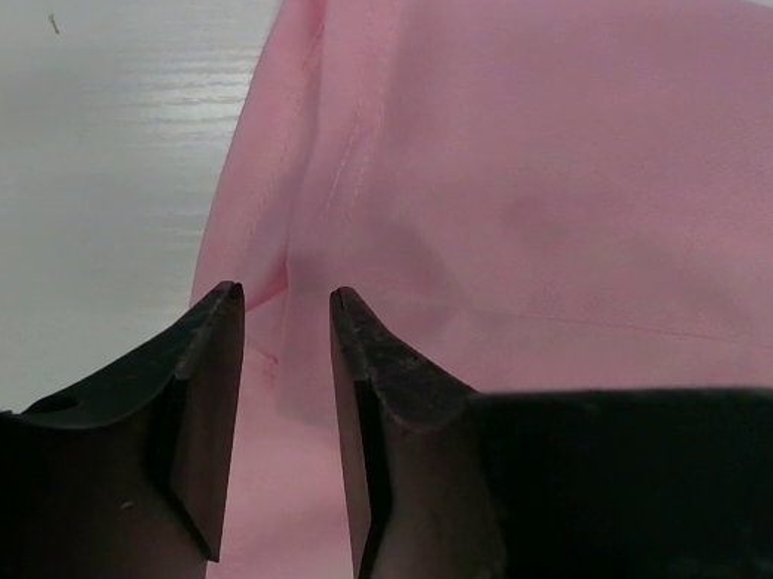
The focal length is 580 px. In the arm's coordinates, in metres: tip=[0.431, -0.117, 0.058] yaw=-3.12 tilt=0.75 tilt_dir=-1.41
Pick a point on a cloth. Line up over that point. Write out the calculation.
Cloth: at (506, 137)
Where the gripper would land: (306, 262)
Error right in the picture ≈ 0.061 m
Error up in the picture ≈ 0.040 m
Picture right, in the arm's axes = (cos(yaw), sin(yaw)) = (cos(-3.12), sin(-3.12)) = (-1.000, -0.022)
Picture up, in the arm's axes = (-sin(yaw), cos(yaw)) = (0.022, -1.000)
Move = error right · picture right + error up · picture up = 0.061 · (-1.000, -0.022) + 0.040 · (0.022, -1.000) = (-0.060, -0.041) m
Goal = tip + move = (0.431, -0.117) + (-0.060, -0.041) = (0.371, -0.158) m
Length of the move = √((-0.060)² + (-0.041)²) = 0.073 m
Lined up before the move (within 0.02 m)? 0.073 ≥ 0.02, so no
